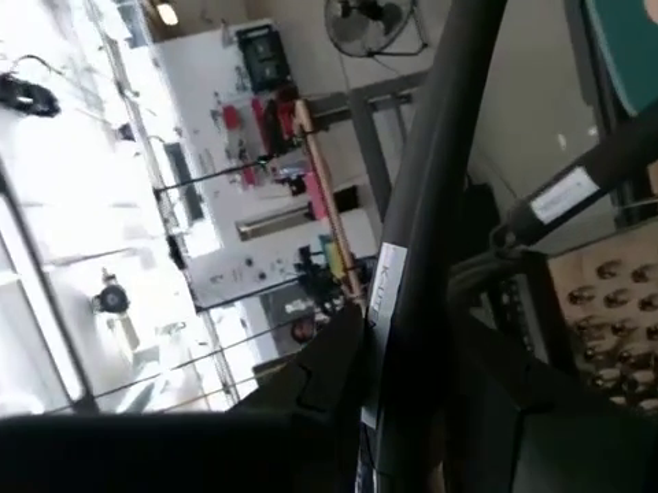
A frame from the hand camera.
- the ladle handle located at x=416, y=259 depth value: 0.09 metres.
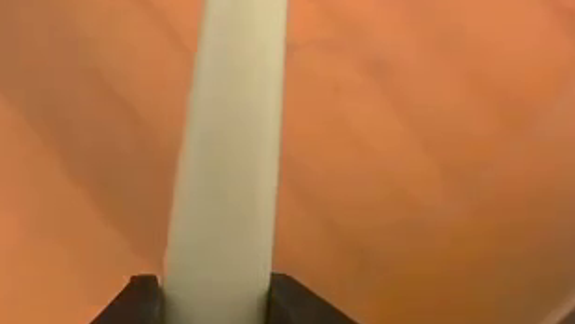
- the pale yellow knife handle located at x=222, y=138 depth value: 0.10 metres.
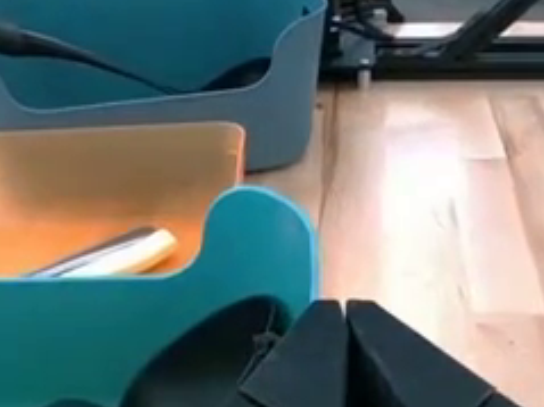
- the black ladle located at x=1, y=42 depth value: 0.51 metres.
